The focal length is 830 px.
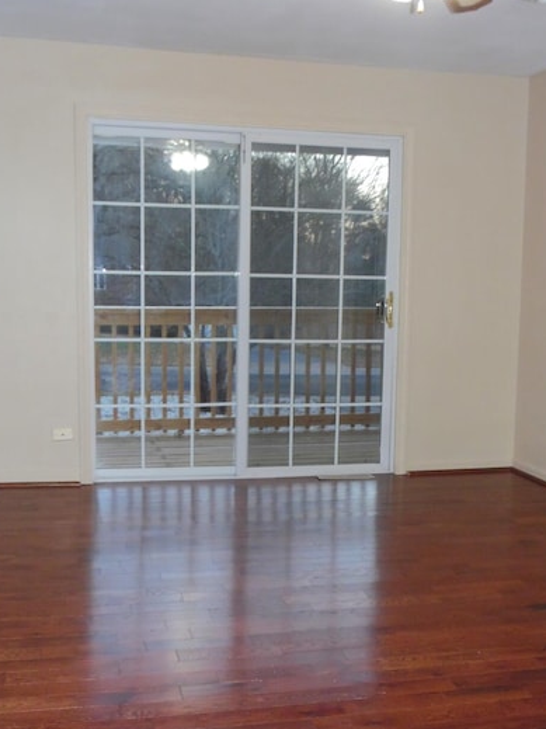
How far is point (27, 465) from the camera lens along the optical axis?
15.8 ft

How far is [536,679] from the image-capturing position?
8.53ft

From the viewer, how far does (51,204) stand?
4706mm

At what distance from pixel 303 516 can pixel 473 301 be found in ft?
6.27

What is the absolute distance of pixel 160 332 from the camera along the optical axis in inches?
196

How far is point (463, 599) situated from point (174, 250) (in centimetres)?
268

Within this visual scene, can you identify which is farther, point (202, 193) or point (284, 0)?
point (202, 193)

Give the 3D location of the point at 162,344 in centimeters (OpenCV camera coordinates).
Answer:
(-67, -12, 497)

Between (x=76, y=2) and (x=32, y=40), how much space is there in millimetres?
790

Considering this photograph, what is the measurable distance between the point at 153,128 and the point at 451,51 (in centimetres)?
173

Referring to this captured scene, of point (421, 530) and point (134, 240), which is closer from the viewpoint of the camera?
point (421, 530)

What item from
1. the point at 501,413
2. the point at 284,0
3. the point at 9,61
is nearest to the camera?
the point at 284,0

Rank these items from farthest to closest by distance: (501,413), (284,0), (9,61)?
(501,413)
(9,61)
(284,0)

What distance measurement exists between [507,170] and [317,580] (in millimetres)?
3120

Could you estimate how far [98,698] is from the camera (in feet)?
7.95

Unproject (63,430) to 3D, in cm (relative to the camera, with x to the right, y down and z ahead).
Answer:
(-122, 39, 483)

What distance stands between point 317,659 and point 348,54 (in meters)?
3.41

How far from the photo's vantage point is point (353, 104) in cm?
503

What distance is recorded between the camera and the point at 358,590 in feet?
10.9

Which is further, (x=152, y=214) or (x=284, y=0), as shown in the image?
(x=152, y=214)

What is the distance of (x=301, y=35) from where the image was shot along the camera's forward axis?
436cm

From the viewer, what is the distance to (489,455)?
545 cm

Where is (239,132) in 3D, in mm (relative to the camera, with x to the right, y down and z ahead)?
(-200, -1370, 4930)
